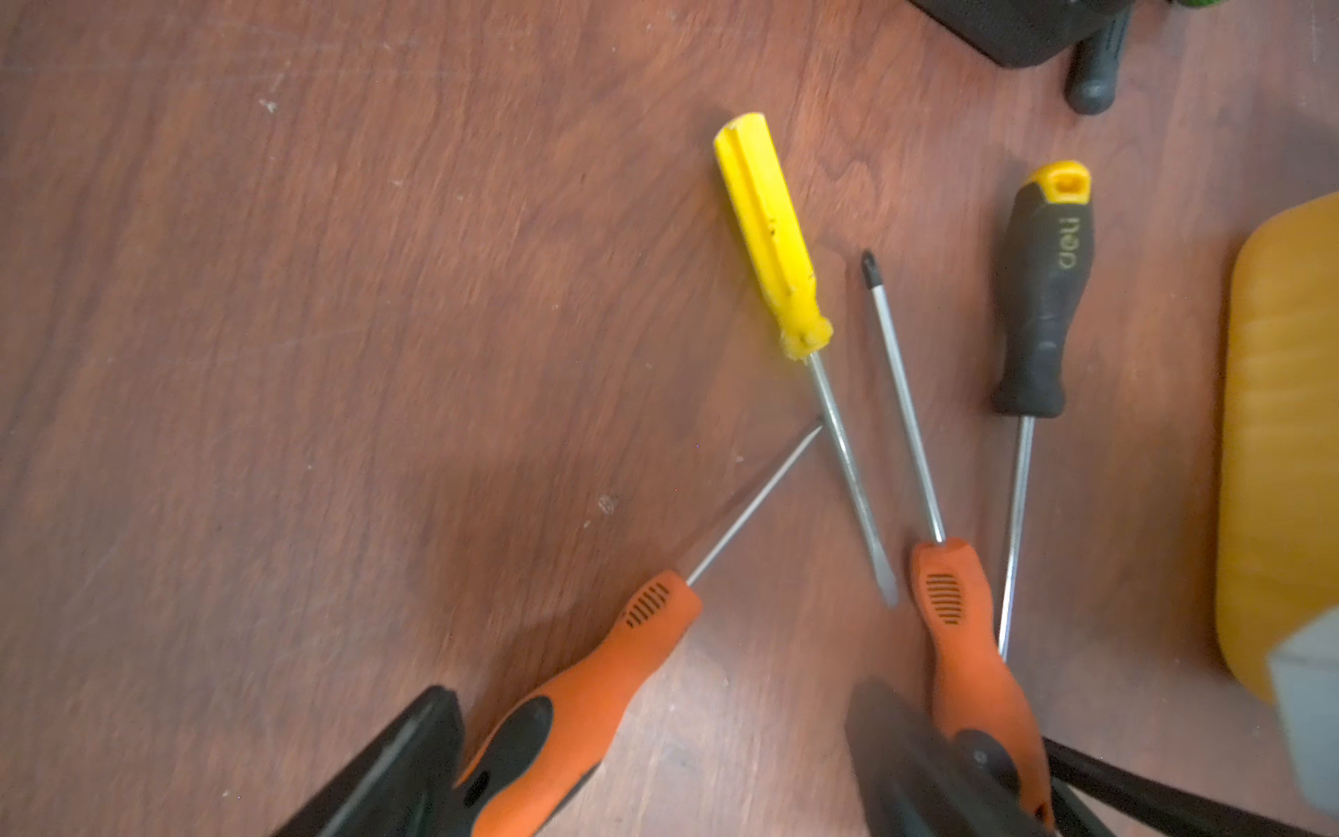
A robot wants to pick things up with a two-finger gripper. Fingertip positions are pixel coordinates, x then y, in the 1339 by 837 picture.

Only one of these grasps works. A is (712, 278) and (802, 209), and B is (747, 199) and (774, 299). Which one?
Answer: A

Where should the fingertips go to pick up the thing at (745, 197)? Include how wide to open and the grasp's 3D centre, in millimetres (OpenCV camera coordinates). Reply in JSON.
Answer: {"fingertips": [[716, 271], [805, 233]], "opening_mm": 36, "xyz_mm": [33, -54, 153]}

